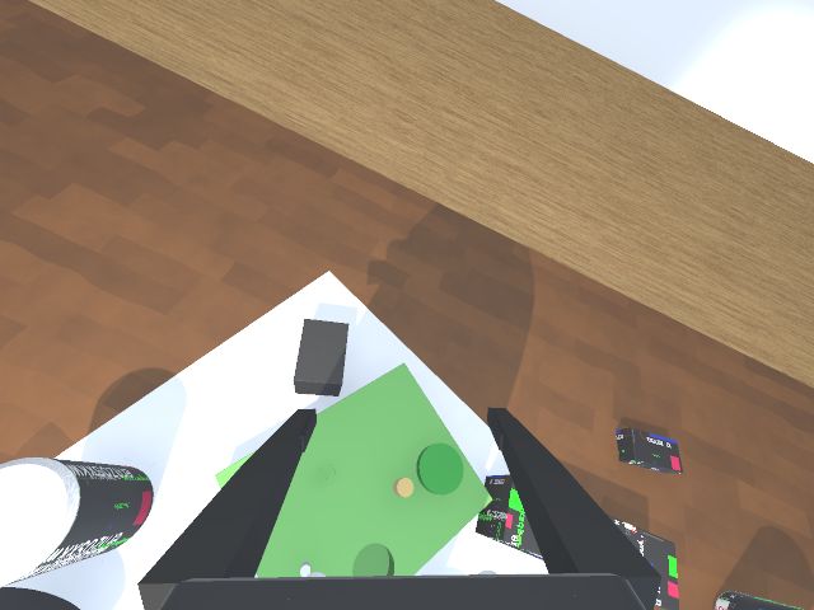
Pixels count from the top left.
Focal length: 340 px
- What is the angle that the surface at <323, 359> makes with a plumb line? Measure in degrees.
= 90
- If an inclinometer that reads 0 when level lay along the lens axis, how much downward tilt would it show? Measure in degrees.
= 59
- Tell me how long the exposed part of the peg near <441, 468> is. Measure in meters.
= 0.011
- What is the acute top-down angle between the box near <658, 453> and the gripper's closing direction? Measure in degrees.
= 12
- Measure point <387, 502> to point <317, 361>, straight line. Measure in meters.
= 0.149
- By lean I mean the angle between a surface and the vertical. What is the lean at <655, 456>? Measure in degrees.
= 89
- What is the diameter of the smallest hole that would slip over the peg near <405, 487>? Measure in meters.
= 0.016
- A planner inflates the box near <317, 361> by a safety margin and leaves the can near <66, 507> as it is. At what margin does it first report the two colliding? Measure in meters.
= 0.143
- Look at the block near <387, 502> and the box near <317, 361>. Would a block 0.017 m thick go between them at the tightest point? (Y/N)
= N
